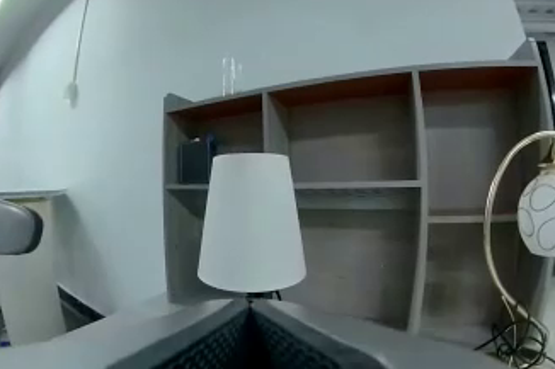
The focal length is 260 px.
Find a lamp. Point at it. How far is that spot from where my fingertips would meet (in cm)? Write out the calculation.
Where the fingertips would meet: at (232, 297), depth ≈ 10.7 cm
Lamp: at (251, 227), depth ≈ 30.9 cm
Ahead = object depth − fingertip depth = 30.9 − 10.7 = 20.2 cm
Right of the fingertips ≈ 1.1 cm
Down from the fingertips ≈ 0.8 cm
Distance = √(ahead² + right² + down²) = √(20.2² + 1.1² + 0.8²) = 20.2 cm
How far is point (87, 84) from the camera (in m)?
1.233
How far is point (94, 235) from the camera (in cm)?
116.3
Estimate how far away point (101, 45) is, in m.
1.187
